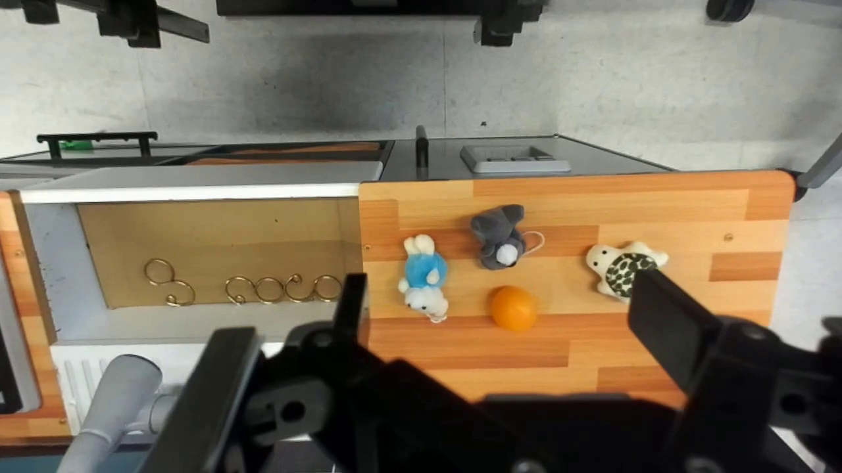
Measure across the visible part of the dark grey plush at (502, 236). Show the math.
Actual size ≈ 5.5 cm
Edges: (494, 207), (511, 267)
Apparent size = sqrt((511 - 494)^2 + (267 - 207)^2) = 62 px
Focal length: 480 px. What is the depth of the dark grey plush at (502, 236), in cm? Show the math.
Depth = focal length * actual size / apparent size = 480 * 5.5 / 62 = 42.6 cm
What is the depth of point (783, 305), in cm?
122.0
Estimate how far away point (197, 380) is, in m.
0.099
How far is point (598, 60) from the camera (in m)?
1.019
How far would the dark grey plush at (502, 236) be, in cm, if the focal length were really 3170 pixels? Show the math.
Depth = focal length * actual size / apparent size = 3170 * 5.5 / 62 = 281.2 cm
